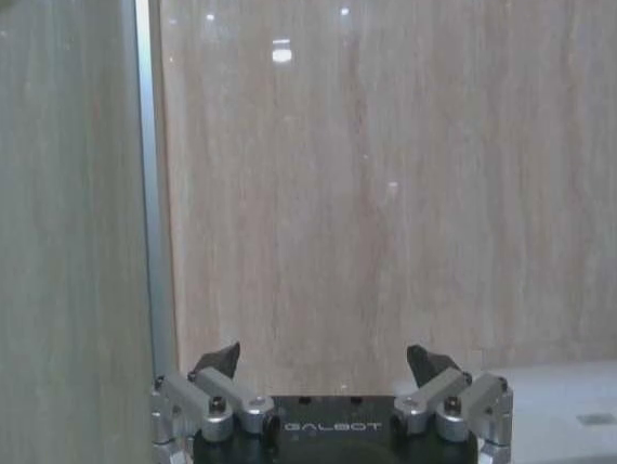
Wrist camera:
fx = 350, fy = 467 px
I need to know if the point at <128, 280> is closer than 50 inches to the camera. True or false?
True
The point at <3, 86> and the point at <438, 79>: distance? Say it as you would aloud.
Thirty-one inches
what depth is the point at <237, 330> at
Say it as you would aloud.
Twenty-five inches
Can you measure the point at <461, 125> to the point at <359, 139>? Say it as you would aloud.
Seven inches
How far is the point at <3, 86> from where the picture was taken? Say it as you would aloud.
Twenty-five inches
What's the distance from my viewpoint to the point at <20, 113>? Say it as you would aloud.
Twenty-five inches
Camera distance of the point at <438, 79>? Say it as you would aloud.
Twenty-five inches
